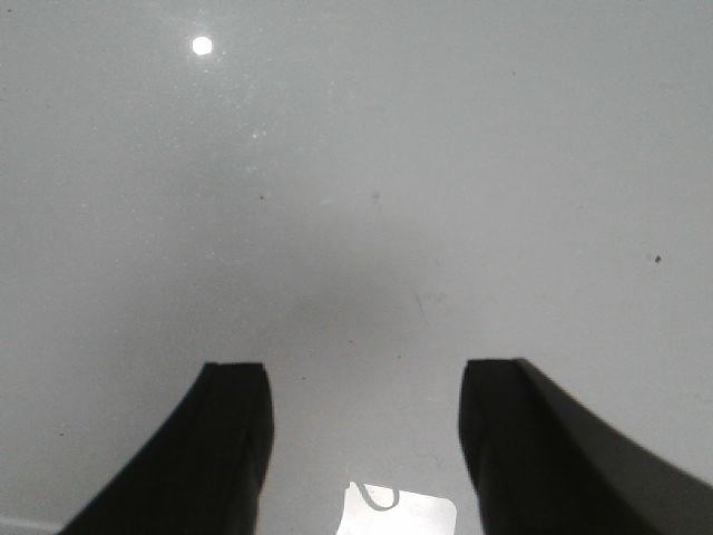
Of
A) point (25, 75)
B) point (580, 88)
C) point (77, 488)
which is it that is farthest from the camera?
point (580, 88)

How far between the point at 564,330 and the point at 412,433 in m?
0.092

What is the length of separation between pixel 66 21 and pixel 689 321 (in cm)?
35.9

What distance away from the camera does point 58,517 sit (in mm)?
245

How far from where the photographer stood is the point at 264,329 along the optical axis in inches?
10.49

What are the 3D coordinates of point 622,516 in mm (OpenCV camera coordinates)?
(31, 31, 65)

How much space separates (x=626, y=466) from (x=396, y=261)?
0.208m

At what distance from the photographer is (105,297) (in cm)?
26.4

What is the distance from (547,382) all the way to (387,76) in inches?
9.29

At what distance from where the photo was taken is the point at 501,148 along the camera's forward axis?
0.295 meters

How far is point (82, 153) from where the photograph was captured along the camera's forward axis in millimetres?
277

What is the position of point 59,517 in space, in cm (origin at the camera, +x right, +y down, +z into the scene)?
(-13.0, 11.6, 24.5)

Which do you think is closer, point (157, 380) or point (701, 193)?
point (157, 380)

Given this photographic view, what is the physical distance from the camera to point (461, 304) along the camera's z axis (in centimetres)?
27.6

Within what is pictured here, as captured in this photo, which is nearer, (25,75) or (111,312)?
(111,312)

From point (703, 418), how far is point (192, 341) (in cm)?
25.4

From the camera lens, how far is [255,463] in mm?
91

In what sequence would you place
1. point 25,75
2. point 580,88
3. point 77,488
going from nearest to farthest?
point 77,488
point 25,75
point 580,88

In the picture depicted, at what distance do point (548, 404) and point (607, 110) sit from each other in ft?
0.868

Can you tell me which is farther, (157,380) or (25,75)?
(25,75)

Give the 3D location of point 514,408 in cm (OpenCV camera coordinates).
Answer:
(2.6, 2.5, 9.0)

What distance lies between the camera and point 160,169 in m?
0.279

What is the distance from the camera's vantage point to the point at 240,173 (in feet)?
0.922
